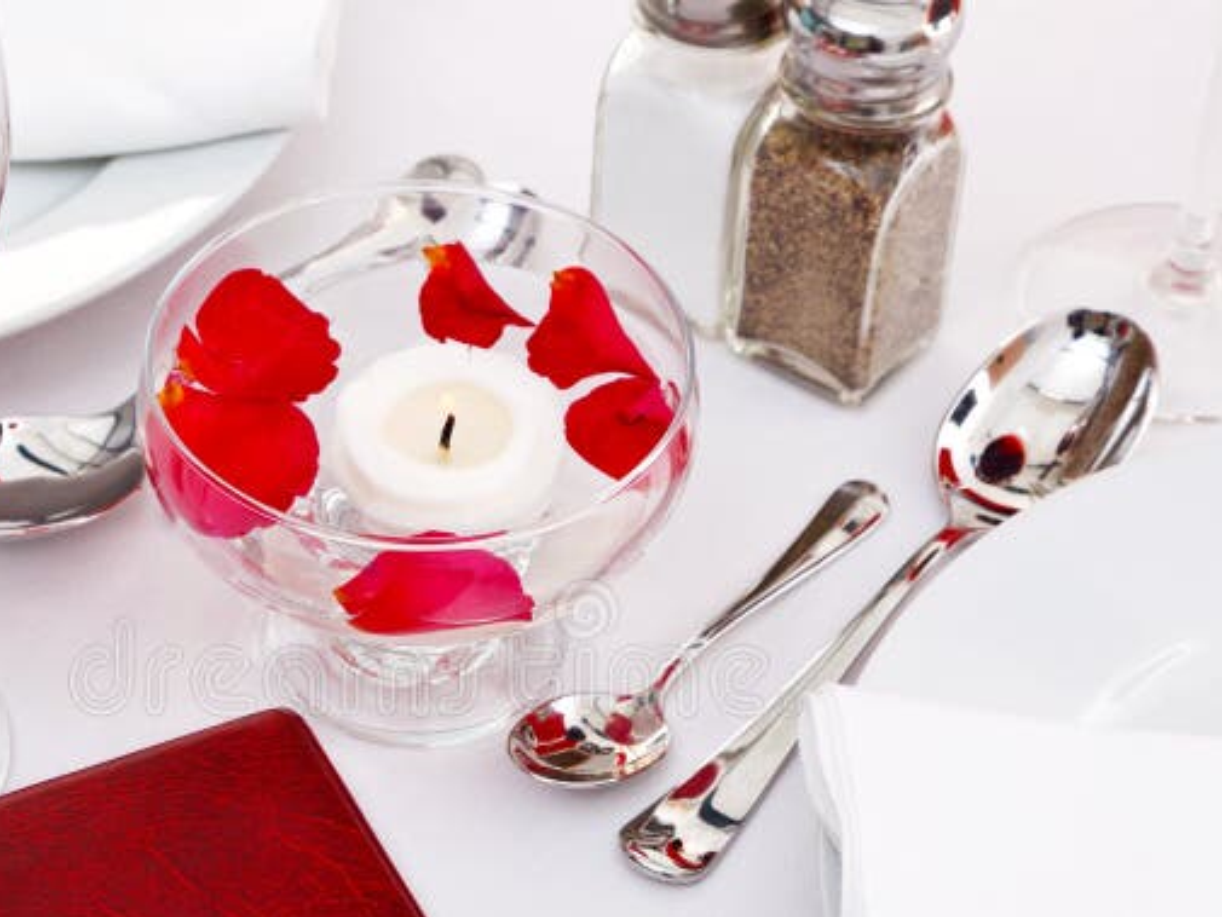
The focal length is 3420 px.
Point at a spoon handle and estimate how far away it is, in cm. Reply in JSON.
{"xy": [763, 744], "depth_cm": 69.7}
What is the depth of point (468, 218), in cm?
75.2
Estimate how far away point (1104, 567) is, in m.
0.691
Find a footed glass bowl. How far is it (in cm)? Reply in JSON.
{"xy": [417, 441], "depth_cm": 70.5}
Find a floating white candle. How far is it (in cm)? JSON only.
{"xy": [448, 441], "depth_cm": 70.2}
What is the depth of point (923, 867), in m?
0.617
